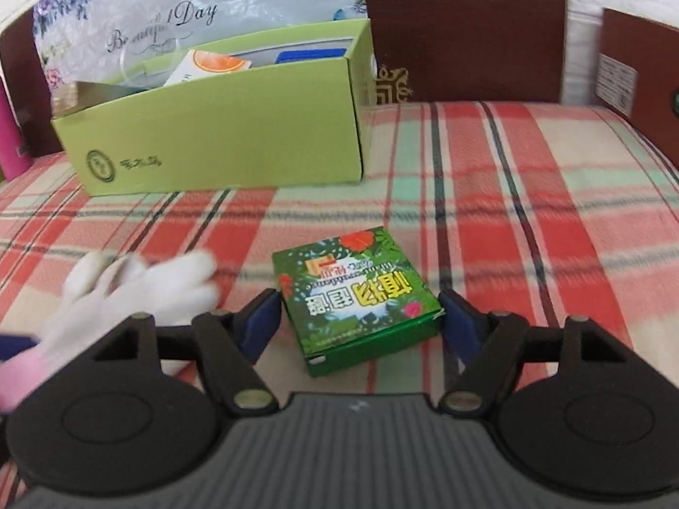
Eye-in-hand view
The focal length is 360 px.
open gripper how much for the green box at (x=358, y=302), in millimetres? 51
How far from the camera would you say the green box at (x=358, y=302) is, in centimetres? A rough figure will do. 13
